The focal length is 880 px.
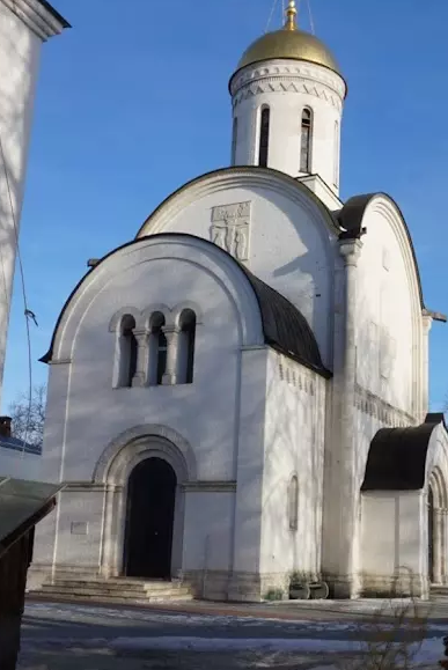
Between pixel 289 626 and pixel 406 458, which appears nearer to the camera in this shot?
pixel 289 626

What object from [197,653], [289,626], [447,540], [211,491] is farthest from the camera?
[447,540]

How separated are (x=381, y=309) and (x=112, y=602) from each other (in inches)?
497

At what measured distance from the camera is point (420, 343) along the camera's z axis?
30.2 m

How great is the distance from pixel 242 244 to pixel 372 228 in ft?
13.3

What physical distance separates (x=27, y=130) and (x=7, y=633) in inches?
187

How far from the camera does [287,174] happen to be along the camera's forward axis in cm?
2746

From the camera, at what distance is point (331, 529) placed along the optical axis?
76.5ft

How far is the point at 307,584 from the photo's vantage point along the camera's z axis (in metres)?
21.9

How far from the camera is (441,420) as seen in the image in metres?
27.1

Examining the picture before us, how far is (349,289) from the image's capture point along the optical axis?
79.7ft

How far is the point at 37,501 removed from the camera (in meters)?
7.53

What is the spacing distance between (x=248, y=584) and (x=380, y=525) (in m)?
5.45

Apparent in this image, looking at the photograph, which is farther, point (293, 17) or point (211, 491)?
point (293, 17)

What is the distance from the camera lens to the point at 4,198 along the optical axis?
338 inches

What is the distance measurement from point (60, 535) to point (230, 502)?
4.76 m

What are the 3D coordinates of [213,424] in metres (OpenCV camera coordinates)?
(-0.24, 2.19, 21.36)

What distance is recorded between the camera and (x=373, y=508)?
24103 mm

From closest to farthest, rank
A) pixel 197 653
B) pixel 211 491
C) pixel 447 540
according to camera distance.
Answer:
1. pixel 197 653
2. pixel 211 491
3. pixel 447 540

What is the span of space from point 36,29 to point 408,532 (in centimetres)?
1806

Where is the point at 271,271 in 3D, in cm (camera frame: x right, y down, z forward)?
(141, -185, 2578)

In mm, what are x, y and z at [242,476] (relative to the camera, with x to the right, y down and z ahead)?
(450, 3350, 20621)

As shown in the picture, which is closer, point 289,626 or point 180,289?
point 289,626
